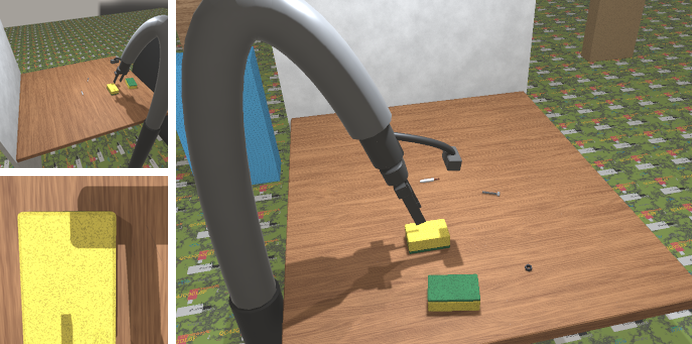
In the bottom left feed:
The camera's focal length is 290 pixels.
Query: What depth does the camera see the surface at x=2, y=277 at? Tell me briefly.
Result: It's roughly 8.2 inches from the lens.
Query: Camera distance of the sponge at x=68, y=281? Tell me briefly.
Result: About 6.7 inches.
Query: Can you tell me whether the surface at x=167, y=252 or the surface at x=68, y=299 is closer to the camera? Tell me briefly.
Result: The surface at x=68, y=299 is closer.
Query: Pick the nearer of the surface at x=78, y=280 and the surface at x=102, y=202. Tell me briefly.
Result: Pretty sure it's the surface at x=78, y=280.
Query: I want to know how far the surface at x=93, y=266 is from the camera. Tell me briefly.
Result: The depth is 6.6 inches.
